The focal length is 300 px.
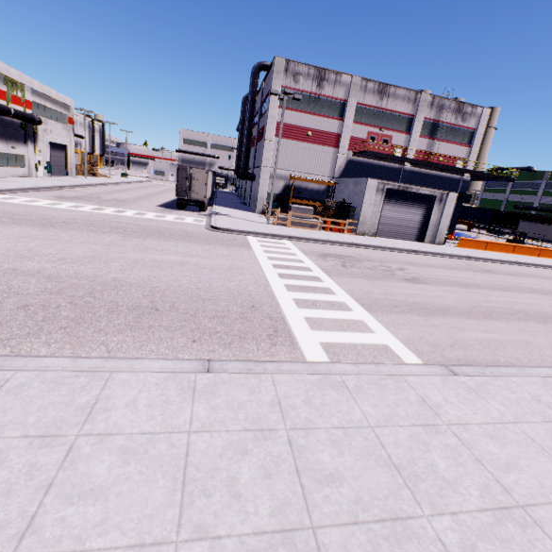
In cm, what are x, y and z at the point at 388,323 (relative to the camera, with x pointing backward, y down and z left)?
(-915, 140, -339)

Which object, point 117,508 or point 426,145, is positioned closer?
point 117,508

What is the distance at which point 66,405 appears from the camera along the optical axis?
162 inches

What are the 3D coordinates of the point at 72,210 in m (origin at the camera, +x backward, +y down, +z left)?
(-19.47, -4.26, 13.21)

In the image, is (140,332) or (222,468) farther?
(140,332)

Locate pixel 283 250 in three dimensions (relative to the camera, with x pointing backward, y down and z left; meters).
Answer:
(-17.11, -1.48, -0.43)

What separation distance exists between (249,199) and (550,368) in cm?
3595

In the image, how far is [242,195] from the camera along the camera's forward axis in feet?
168

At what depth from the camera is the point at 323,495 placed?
11.3ft

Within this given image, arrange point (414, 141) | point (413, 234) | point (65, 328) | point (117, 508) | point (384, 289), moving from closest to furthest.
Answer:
point (117, 508)
point (65, 328)
point (384, 289)
point (413, 234)
point (414, 141)

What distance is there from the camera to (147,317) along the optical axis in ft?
24.0

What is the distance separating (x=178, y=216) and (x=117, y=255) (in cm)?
1283

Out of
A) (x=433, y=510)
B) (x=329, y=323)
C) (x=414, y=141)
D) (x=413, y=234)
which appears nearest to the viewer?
(x=433, y=510)

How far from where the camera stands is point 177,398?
453 centimetres

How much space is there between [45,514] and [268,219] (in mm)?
23059

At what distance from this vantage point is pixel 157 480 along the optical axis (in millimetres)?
3330

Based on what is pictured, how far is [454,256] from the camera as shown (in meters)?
23.9

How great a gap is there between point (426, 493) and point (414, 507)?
0.29 metres

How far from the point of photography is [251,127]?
3434 centimetres

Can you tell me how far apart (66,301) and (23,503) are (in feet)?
18.2

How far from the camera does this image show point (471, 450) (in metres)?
4.40

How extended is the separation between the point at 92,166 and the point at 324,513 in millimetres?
62795

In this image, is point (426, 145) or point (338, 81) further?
point (426, 145)
